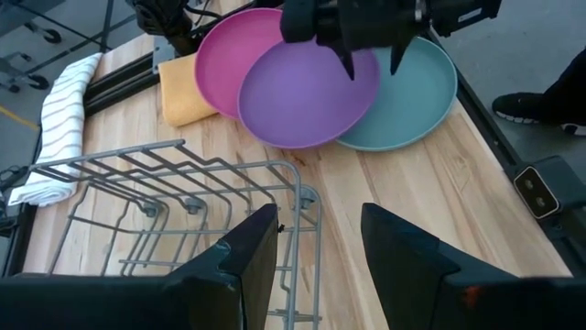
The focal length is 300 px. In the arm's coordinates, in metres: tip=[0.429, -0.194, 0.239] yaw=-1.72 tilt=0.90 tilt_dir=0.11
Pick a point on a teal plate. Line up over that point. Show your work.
Teal plate: pixel (417, 101)
Where the gripper would land: (376, 292)
Error right in the image ≈ 0.081 m
Error up in the image ≈ 0.226 m
Image right, in the arm's axes = (cos(yaw), sin(yaw)) = (cos(-1.72), sin(-1.72)) = (-0.149, -0.989)
Image up, in the arm's axes = (-sin(yaw), cos(yaw)) = (0.989, -0.149)
Move = error right × image right + error up × image up = 0.081 × (-0.149, -0.989) + 0.226 × (0.989, -0.149) = (0.211, -0.114) m
Target = tip + move = (0.429, -0.194) + (0.211, -0.114) = (0.640, -0.308) m
Distance to move = √(0.211² + (-0.114)²) = 0.240 m
Lined up before moving (within 0.02 m)? 0.240 ≥ 0.02, so no
